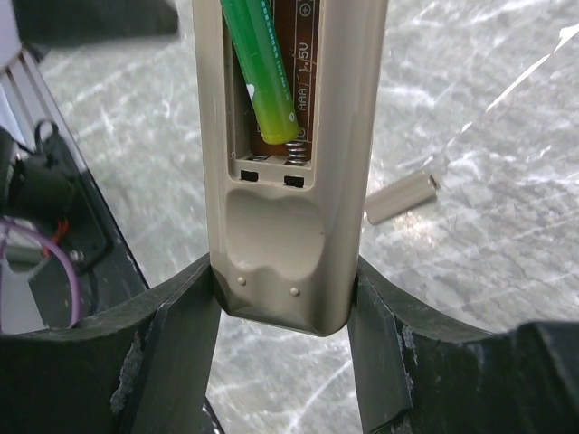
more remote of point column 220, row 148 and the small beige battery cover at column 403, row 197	the small beige battery cover at column 403, row 197
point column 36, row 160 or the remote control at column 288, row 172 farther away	point column 36, row 160
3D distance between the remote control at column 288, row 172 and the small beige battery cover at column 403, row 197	206 millimeters
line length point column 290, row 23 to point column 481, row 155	238 millimeters
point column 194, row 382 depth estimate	107 millimeters
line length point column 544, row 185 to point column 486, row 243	59 millimeters
